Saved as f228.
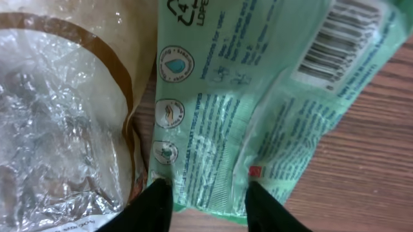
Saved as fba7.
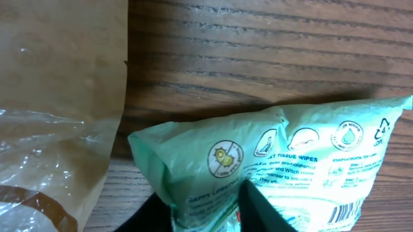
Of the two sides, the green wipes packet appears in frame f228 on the right.
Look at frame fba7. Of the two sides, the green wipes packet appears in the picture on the right.
